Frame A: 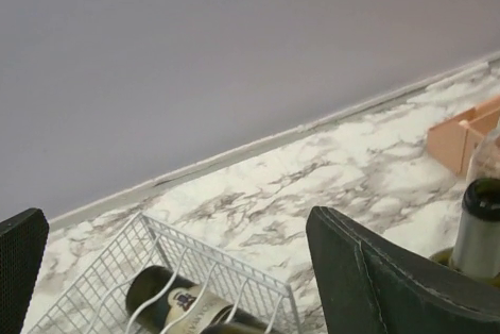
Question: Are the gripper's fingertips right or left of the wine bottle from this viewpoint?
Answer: Right

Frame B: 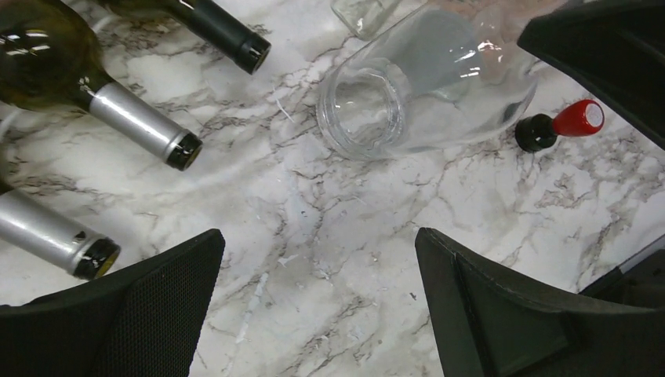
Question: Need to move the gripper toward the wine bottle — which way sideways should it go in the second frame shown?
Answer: Left

